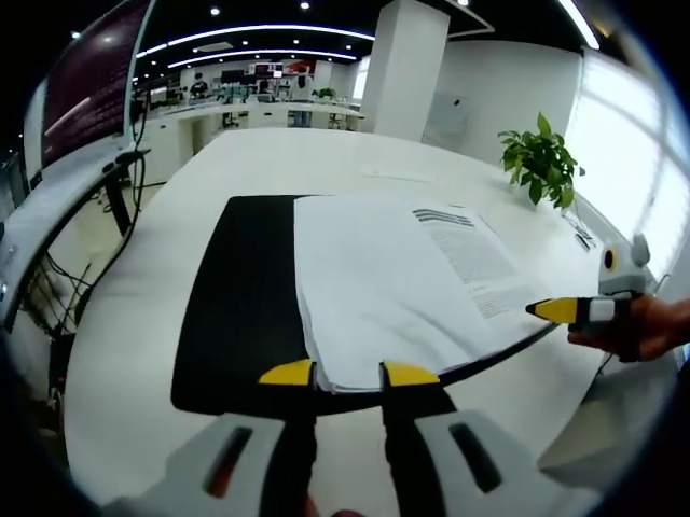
Could you tell me how far apart the spot at pixel column 211, row 212 and the spot at pixel column 463, row 87 really are?
360 cm

Which is the far one, the spot at pixel column 289, row 107 or the spot at pixel column 341, row 229?
the spot at pixel column 289, row 107

how far is it the spot at pixel column 242, row 109 to the spot at pixel column 264, row 148
185 cm

